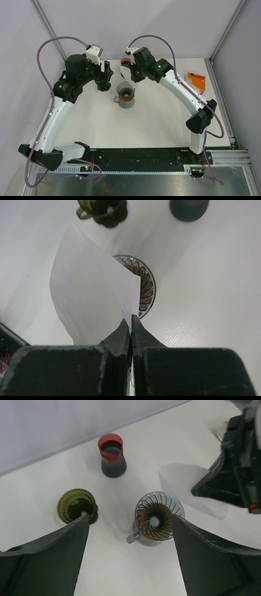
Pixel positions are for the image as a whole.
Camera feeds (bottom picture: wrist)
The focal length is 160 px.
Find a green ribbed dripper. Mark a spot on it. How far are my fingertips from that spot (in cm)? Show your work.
Where the fingertips would meet: at (129, 518), depth ≈ 14.9 cm
Green ribbed dripper: at (76, 505), depth ≈ 48.8 cm
Forward = object depth - fingertip depth = 48.8 - 14.9 = 33.9 cm
Right of the fingertips ≈ -16.7 cm
Down from the fingertips ≈ 0.2 cm
Distance = √(forward² + right² + down²) = √(33.9² + (-16.7)² + 0.2²) = 37.8 cm
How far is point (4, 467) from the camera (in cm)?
55.6
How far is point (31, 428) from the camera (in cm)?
48.7
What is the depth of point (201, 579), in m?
0.086
